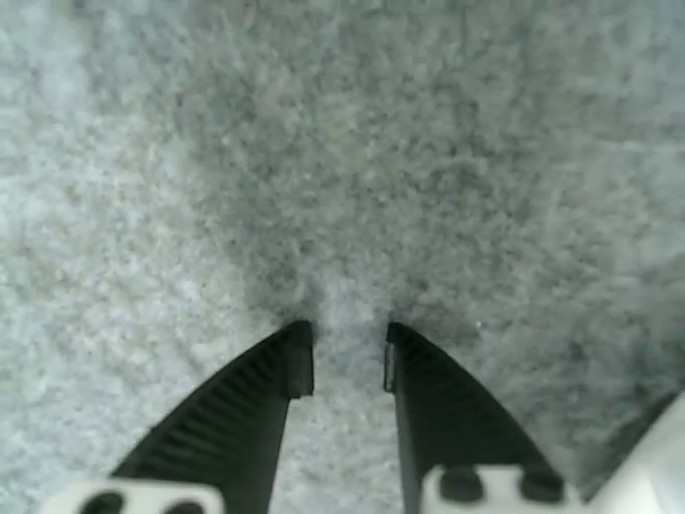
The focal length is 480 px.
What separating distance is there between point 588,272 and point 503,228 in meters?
0.025

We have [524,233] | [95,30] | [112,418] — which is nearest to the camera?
[95,30]

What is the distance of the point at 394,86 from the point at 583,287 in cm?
6.6

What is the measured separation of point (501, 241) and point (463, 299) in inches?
0.65

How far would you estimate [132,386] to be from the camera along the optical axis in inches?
4.91

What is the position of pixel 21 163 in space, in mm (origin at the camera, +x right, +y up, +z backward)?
(-62, 19, -95)

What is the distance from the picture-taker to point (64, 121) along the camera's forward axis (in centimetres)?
9.1

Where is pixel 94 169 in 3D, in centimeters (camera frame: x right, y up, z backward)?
(-4.9, 1.8, -9.6)

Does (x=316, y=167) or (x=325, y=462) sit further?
(x=325, y=462)

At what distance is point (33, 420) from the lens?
13.0 centimetres

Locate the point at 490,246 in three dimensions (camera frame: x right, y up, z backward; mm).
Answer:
(33, 3, -108)

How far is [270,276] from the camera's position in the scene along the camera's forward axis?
11.0cm

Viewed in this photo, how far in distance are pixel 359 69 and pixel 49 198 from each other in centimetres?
6.7

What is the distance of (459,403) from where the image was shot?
0.096 metres

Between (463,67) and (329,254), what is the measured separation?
0.046m

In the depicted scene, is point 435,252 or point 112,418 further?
point 112,418

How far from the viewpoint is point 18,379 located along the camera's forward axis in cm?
12.2

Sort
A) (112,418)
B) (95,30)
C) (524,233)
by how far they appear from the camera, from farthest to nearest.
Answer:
(112,418) > (524,233) > (95,30)

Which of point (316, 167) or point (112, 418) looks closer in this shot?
point (316, 167)

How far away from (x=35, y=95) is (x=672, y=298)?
0.471ft

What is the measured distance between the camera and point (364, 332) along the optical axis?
118 mm

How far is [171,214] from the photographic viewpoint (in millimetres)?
101

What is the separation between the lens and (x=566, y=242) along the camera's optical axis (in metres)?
0.108
